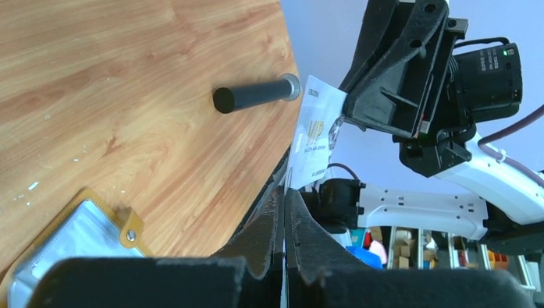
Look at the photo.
Depth reading at the spot at pixel (479,228) (millimeters)?
486
From the camera, how far is the spot at pixel (305,155) (millimeters)?
167
I want to know how far the spot at pixel (240,146) is from the camera. (Unit: millimeters)
520
From the camera, how far is the spot at pixel (179,209) (millimeters)?
394
the depth at the spot at pixel (432,171) (millimeters)?
368
Give me the direct distance from the spot at pixel (305,155) to the spot at pixel (179,209). (Unit: millimeters)
266
Quick one: depth of the spot at pixel (511,109) (millimeters)?
304
Guess how far the spot at pixel (350,159) is from the lens. (Unit: millimeters)
898
